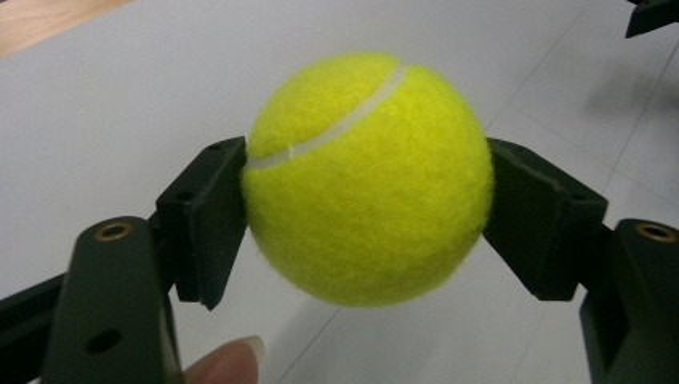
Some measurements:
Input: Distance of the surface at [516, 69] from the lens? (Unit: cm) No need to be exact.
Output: 31 centimetres or so.
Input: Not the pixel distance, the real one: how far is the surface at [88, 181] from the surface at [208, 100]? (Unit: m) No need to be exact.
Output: I'd say 0.09 metres.
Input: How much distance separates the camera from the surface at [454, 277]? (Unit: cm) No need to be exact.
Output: Roughly 21 centimetres.
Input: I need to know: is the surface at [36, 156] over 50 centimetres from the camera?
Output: No
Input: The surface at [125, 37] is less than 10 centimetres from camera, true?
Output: No
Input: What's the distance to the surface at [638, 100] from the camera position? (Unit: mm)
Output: The camera is 310 millimetres from the surface at [638, 100].
